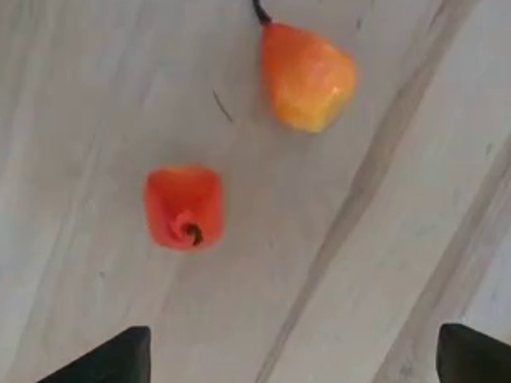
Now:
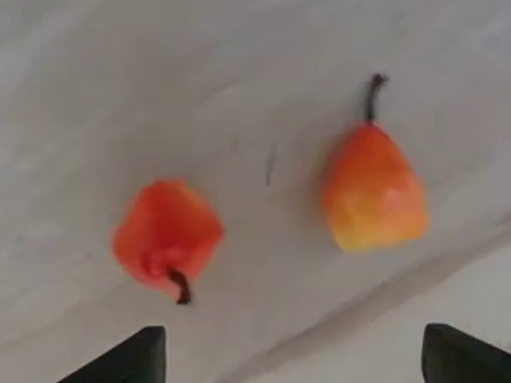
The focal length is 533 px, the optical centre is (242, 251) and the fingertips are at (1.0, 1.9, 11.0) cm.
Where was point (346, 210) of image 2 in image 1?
[288, 103]
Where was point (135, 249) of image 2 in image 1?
[161, 228]
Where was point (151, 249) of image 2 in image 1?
[169, 222]
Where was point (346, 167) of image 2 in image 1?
[271, 69]
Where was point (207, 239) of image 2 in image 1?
[207, 191]
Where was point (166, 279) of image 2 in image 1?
[192, 234]
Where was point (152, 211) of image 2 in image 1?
[156, 195]
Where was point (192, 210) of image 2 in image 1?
[181, 178]
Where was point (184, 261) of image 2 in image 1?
[196, 216]
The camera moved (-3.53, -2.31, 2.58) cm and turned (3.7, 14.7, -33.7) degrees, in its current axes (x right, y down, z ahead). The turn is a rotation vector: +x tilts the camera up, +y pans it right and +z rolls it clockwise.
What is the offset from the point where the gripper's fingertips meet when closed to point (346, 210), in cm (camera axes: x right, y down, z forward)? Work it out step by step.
In image 1: (288, 103)
Lens distortion: small
Without the rotation = (288, 103) rotated by (-3.7, -14.7, 33.7) degrees = (222, 149)
Disparity in x = 222 - 346 = -124 px
Pixels from centre = 222 - 242 = -20 px
Depth = (focal length · move right - pixels from centre · move ahead) / disparity = (533 · (-3.53) - (-20) · 2.58) / (-124) = (-1881.49 - (-51.6)) / (-124) = -1829.89 / (-124) = 14.8 cm
Right of the camera = (x - centre x) · depth / focal length = (346 - 242) · 14.8 / 533 = 2.9 cm
Down from the camera = (y - centre y) · depth / focal length = (210 - 251) · 14.8 / 533 = -1.1 cm
From the fingertips = (right, down, depth) - fingertips = (2.9, -1.1, 14.8) - (1.0, 1.9, 11.0) = (1.9, -3.0, 3.8) cm
Would closing now pinch that exact spot? no
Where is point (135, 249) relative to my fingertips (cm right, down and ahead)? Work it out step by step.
In image 1: (161, 228)
Lens distortion: small
Without the rotation = (161, 228) rotated by (-3.7, -14.7, 33.7) degrees = (40, 175)
Disparity in x = 40 - 135 = -95 px
Pixels from centre = 40 - 242 = -202 px
Depth = (focal length · move right - pixels from centre · move ahead) / disparity = (533 · (-3.53) - (-202) · 2.58) / (-95) = (-1881.49 - (-521.16)) / (-95) = -1360.33 / (-95) = 14.3 cm
Right of the camera = (x - centre x) · depth / focal length = (135 - 242) · 14.3 / 533 = -2.9 cm
Down from the camera = (y - centre y) · depth / focal length = (249 - 251) · 14.3 / 533 = -0.1 cm
From the fingertips = (right, down, depth) - fingertips = (-2.9, -0.1, 14.3) - (1.0, 1.9, 11.0) = (-3.9, -2.0, 3.3) cm
Would closing now pinch that exact spot? no
